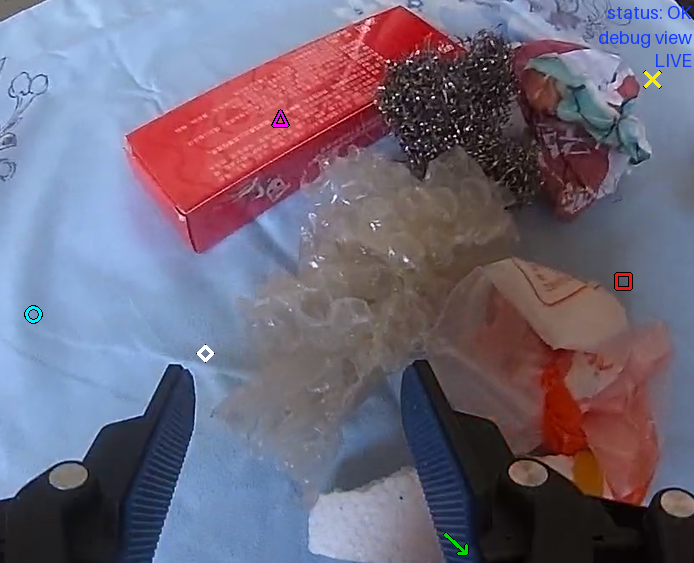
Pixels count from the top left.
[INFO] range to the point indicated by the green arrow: 2.9 inches
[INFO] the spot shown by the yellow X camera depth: 9.6 inches
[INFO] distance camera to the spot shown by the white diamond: 6.2 inches
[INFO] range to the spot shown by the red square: 7.1 inches
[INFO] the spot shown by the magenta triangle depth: 6.7 inches
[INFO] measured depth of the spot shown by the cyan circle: 6.1 inches
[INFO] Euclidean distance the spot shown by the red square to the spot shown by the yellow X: 5.7 inches
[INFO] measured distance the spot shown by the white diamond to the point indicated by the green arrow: 4.1 inches
